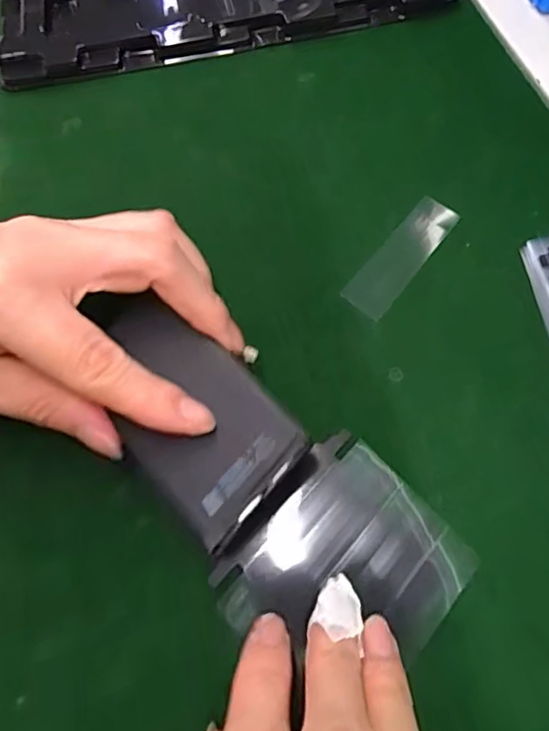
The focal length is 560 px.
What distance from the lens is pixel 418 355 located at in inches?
9.40

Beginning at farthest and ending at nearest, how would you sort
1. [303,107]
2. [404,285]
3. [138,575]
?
1. [303,107]
2. [404,285]
3. [138,575]

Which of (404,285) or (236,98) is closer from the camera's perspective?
(404,285)

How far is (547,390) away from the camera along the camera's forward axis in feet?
0.747

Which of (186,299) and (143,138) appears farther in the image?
(143,138)

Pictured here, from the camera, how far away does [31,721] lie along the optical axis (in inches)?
8.63

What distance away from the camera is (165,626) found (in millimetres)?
220

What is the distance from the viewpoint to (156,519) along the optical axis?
0.747 feet

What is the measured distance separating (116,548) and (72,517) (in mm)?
19

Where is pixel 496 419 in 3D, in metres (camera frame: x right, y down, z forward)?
(0.090, 0.018, 0.229)

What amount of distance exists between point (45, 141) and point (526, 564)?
290 millimetres

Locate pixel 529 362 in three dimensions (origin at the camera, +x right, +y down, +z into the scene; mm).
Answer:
(108, -3, 232)

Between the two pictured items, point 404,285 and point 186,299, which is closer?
point 186,299

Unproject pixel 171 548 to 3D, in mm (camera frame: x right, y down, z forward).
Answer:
(-31, 54, 224)

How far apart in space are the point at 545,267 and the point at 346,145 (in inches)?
4.75

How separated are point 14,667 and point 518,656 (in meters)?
0.156

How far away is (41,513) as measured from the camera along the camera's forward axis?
23.5cm

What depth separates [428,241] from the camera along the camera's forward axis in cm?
25.1

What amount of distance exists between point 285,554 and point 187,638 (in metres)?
0.036

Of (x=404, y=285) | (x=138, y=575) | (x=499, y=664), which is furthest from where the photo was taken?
(x=404, y=285)

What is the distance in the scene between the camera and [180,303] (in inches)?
8.41

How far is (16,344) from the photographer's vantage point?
0.642 ft
